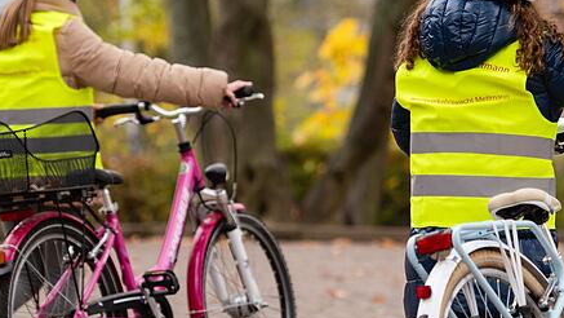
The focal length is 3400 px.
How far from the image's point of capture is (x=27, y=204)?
41.6 feet

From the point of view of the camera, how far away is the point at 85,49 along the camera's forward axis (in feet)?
42.7

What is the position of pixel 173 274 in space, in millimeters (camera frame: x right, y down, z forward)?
(-421, 448, 13192)

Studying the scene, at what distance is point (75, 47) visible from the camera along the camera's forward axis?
1303 centimetres

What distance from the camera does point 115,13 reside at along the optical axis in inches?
2297

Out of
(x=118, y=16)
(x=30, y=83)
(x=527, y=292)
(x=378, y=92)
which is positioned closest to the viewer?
(x=527, y=292)

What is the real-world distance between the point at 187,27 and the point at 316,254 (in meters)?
7.46

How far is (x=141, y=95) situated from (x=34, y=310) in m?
1.23

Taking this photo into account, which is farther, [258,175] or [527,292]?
[258,175]

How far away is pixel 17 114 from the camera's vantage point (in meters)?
13.0

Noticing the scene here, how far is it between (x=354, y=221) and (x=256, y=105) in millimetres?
2137

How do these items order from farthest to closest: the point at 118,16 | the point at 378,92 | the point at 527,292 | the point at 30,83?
the point at 118,16, the point at 378,92, the point at 30,83, the point at 527,292

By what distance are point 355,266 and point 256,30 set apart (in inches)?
307

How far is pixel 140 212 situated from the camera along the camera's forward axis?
36478mm

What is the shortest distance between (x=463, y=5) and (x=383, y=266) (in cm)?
1804

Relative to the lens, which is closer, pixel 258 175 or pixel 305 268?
pixel 305 268

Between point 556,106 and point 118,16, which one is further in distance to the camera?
point 118,16

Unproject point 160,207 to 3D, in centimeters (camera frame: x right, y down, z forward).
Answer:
(-131, 52, 3660)

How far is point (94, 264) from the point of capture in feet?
41.9

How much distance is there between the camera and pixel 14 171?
483 inches

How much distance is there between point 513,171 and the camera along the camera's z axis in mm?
9957

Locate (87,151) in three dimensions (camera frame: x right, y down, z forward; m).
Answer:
(-0.73, -0.03, 12.77)

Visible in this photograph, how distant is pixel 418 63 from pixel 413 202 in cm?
41
